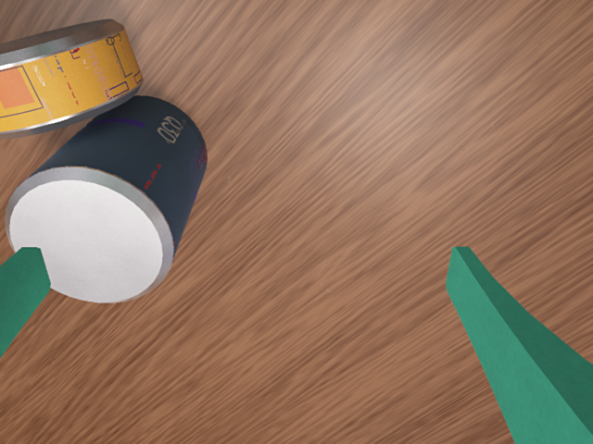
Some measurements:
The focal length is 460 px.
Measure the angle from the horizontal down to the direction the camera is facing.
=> About 58 deg.
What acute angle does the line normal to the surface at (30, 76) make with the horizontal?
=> About 71 deg.
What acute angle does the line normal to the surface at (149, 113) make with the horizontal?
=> About 0 deg.
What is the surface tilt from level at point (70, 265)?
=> About 0 deg.
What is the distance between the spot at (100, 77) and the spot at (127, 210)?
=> About 6.5 centimetres.
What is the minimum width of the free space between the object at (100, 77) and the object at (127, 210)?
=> About 0.8 centimetres.
